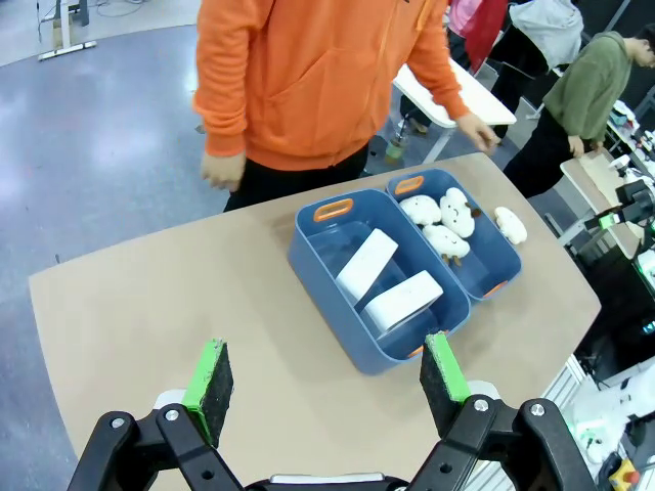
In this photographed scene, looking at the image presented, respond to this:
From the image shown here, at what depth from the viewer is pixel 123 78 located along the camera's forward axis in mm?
1910

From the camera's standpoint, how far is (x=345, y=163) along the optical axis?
82.2cm

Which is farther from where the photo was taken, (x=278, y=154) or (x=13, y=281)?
(x=13, y=281)

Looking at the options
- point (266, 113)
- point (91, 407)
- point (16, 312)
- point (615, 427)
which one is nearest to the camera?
point (91, 407)

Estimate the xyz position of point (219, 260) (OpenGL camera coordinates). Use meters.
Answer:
(-0.172, -0.015, -0.575)

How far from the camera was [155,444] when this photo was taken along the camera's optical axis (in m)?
0.088

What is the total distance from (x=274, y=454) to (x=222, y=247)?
0.332 m

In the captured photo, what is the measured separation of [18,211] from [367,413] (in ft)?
5.526

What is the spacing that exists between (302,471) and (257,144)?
21.56 inches

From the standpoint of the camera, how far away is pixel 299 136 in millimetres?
637

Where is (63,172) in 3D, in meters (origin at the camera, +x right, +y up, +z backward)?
(-1.261, 0.378, -1.436)

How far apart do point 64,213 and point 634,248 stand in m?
2.724

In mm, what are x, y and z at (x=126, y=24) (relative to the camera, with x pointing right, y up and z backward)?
(-1595, 1806, -2246)

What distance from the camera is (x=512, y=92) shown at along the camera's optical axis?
7.149ft

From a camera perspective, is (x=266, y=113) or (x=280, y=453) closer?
(x=280, y=453)

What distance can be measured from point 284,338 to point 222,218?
234 mm

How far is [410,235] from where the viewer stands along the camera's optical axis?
0.633 metres

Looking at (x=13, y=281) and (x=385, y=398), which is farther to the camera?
(x=13, y=281)

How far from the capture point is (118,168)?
5.098ft

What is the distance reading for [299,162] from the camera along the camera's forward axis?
0.719 metres

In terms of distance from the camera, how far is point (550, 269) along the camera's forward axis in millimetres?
850

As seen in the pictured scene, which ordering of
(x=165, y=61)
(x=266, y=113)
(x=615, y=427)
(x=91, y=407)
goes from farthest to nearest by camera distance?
1. (x=165, y=61)
2. (x=615, y=427)
3. (x=266, y=113)
4. (x=91, y=407)

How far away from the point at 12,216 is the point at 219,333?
1473 millimetres
